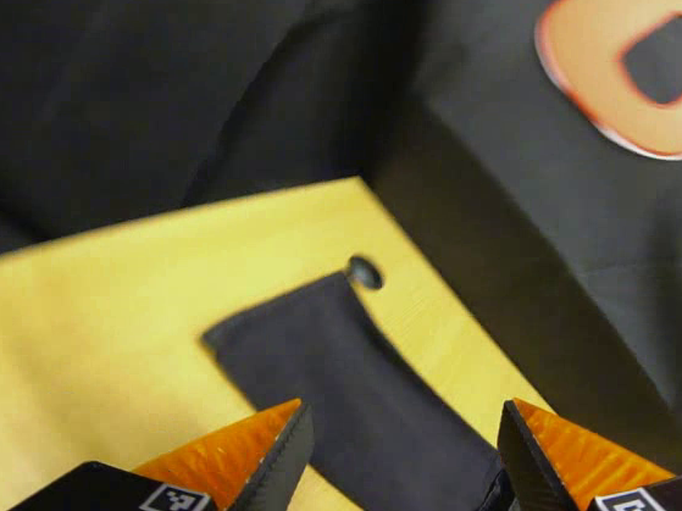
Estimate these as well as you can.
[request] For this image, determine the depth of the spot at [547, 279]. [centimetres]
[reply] 49.0 cm
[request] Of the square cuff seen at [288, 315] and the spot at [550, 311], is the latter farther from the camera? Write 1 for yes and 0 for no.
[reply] 1
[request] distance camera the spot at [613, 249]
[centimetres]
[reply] 42.0 cm
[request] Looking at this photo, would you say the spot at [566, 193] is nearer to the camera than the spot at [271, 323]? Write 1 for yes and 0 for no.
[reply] 0
